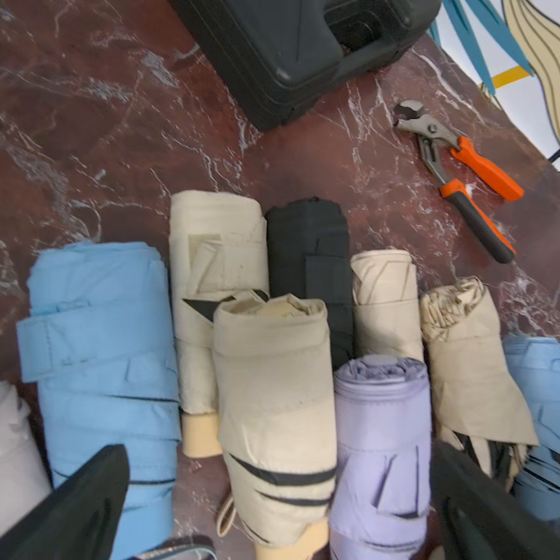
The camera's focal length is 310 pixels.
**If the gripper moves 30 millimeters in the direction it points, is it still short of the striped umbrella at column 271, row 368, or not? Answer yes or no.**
Yes

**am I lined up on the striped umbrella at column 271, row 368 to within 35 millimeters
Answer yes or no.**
Yes

